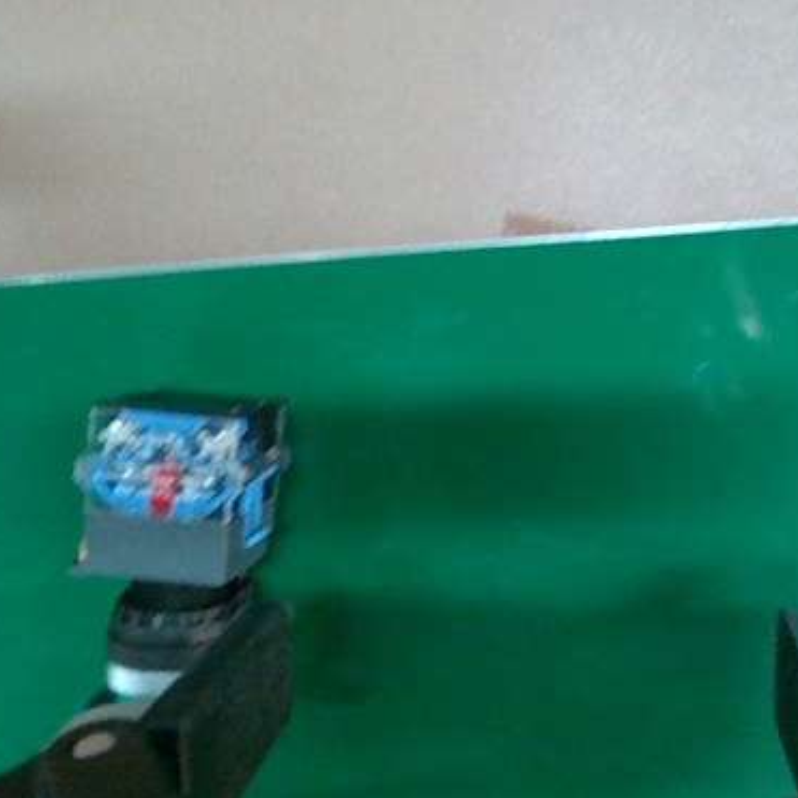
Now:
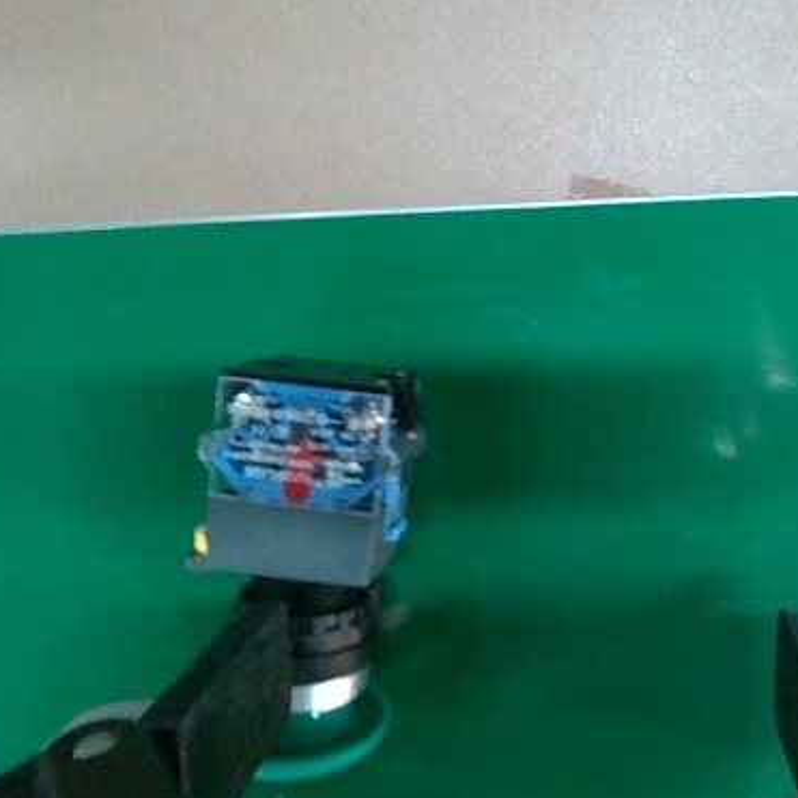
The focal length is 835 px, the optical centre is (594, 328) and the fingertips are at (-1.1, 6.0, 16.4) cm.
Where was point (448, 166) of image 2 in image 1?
[395, 208]
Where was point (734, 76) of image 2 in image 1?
[649, 120]
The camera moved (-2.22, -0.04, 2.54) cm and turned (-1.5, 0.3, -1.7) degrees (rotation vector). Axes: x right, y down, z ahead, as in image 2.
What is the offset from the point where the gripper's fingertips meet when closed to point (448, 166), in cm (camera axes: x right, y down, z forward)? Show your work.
Match in image 1: (395, 208)
Lens distortion: small
Without the rotation = (395, 208) rotated by (1.5, -0.3, 1.7) degrees = (394, 179)
Shift in x = 394 − 448 = -54 px
Pixels from centre = 394 − 594 = -200 px
Depth = (focal length × move right − pixels from centre × move ahead) ÷ shift = (835 × (-2.22) − (-200) × 2.54) ÷ (-54) = (-1853.7 − (-508)) ÷ (-54) = -1345.7 ÷ (-54) = 24.9 cm
Right of the camera = (x − centre x) × depth ÷ focal length = (448 − 594) × 24.9 ÷ 835 = -4.4 cm
Down from the camera = (y − centre y) × depth ÷ focal length = (166 − 328) × 24.9 ÷ 835 = -4.8 cm
From the fingertips = (right, down, depth) − fingertips = (-4.4, -4.8, 24.9) − (-1.1, 6.0, 16.4) = (-3.3, -10.8, 8.5) cm
Between the fingers? no
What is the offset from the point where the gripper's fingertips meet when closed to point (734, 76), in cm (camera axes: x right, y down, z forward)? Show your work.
Match in image 1: (649, 120)
Lens distortion: small
Without the rotation = (649, 120) rotated by (1.5, -0.3, 1.7) degrees = (651, 98)
Shift in x = 651 − 734 = -83 px
Pixels from centre = 651 − 594 = 57 px
Depth = (focal length × move right − pixels from centre × move ahead) ÷ shift = (835 × (-2.22) − 57 × 2.54) ÷ (-83) = (-1853.7 − 144.78) ÷ (-83) = -1998.48 ÷ (-83) = 24.1 cm
Right of the camera = (x − centre x) × depth ÷ focal length = (734 − 594) × 24.1 ÷ 835 = 4.0 cm
Down from the camera = (y − centre y) × depth ÷ focal length = (76 − 328) × 24.1 ÷ 835 = -7.3 cm
From the fingertips = (right, down, depth) − fingertips = (4.0, -7.3, 24.1) − (-1.1, 6.0, 16.4) = (5.1, -13.3, 7.7) cm
Between the fingers? no
